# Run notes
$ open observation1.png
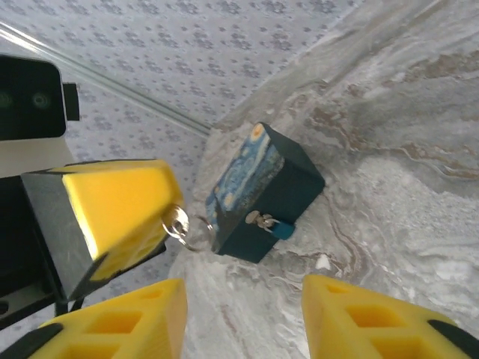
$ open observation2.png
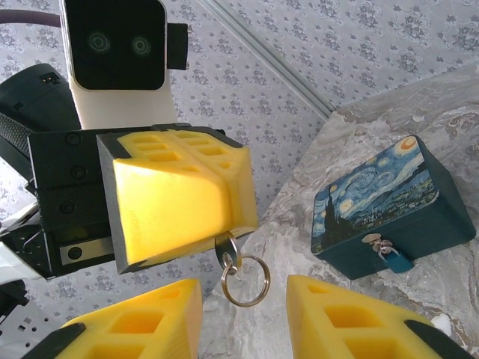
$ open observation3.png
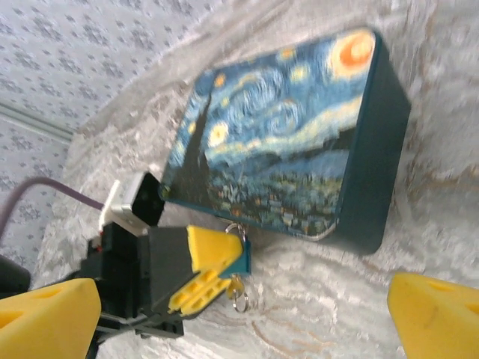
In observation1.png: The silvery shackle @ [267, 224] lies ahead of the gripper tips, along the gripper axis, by 25.2 cm.
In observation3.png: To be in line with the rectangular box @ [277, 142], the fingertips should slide 2.1 cm to the right.
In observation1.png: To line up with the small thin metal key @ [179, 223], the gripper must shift left.
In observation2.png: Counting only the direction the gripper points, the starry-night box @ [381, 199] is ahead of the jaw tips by 23.1 cm.
